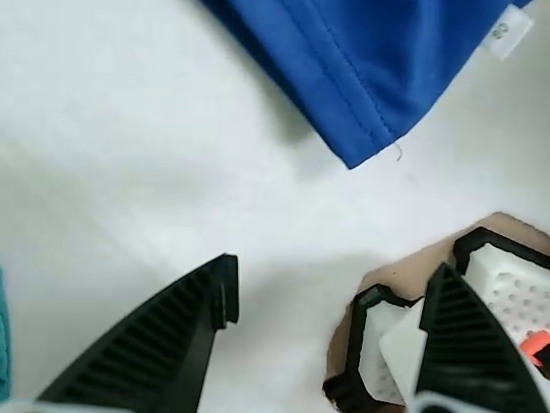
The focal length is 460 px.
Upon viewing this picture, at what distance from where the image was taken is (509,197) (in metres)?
0.21

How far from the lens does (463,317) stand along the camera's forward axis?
0.10 meters

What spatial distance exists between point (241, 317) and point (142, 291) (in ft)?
0.16

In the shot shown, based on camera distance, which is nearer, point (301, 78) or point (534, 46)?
point (301, 78)

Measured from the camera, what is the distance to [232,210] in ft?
0.60

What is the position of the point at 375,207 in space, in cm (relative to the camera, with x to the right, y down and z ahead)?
(4.2, 0.0, 19.5)

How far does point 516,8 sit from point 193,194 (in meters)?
0.12

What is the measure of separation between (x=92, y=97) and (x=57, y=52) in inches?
0.64

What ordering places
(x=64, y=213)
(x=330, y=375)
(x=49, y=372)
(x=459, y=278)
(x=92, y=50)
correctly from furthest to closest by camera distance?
(x=330, y=375)
(x=49, y=372)
(x=64, y=213)
(x=92, y=50)
(x=459, y=278)

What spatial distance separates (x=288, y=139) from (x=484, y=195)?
0.10 meters

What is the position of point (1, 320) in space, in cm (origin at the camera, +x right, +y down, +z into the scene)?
(-11.1, 4.6, 18.3)

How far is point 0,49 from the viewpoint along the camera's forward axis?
0.441 ft

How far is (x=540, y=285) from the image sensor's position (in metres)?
0.22

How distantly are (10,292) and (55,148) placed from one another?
0.224ft

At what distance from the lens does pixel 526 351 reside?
0.793 ft

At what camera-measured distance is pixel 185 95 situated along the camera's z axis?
15.3cm

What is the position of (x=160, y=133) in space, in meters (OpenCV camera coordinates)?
(-0.040, -0.025, 0.158)

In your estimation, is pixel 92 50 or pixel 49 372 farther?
pixel 49 372

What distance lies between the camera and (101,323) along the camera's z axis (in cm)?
19.9

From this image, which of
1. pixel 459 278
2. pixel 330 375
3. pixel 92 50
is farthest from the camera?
pixel 330 375

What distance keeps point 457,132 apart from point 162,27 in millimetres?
118

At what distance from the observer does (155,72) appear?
14.7cm

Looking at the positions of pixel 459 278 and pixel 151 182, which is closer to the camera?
pixel 459 278
